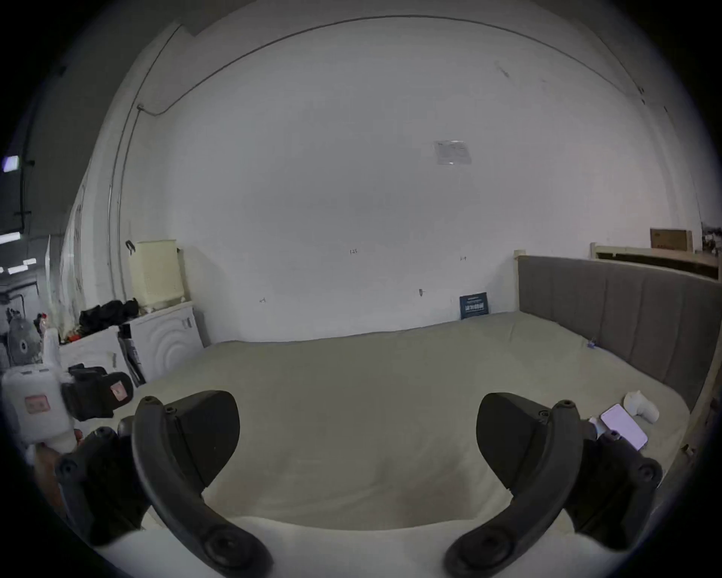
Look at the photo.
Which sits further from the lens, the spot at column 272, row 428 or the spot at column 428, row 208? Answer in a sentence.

Depth comparison of the spot at column 428, row 208 and the spot at column 272, row 428: the farther is the spot at column 428, row 208.

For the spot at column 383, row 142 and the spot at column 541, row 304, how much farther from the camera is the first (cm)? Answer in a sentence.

The offset in depth of the spot at column 383, row 142 relative to the spot at column 541, row 304 is 27.3cm.

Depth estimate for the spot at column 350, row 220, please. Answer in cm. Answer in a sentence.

Looking through the camera, the spot at column 350, row 220 is about 114.1cm away.

